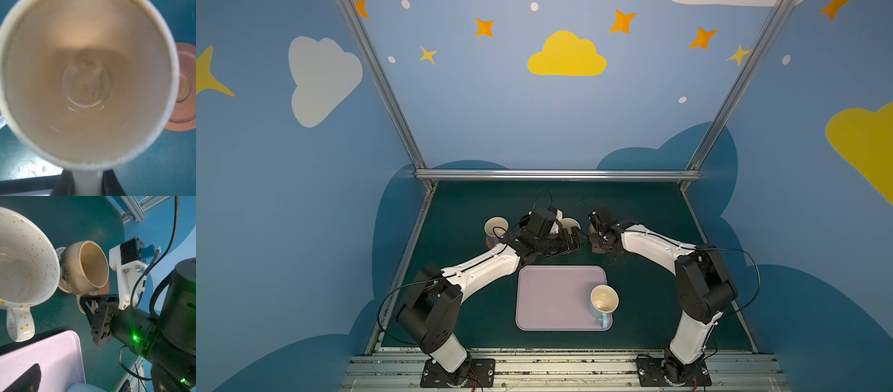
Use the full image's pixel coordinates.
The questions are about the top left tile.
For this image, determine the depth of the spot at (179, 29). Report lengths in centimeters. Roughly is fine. 17 cm.
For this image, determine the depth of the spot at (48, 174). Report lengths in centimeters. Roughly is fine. 14 cm.
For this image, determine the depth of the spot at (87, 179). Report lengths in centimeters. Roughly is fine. 6 cm.
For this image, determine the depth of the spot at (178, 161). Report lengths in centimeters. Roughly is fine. 18 cm.
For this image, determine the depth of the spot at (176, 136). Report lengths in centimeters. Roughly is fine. 17 cm.
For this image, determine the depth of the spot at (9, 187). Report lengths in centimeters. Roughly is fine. 13 cm.
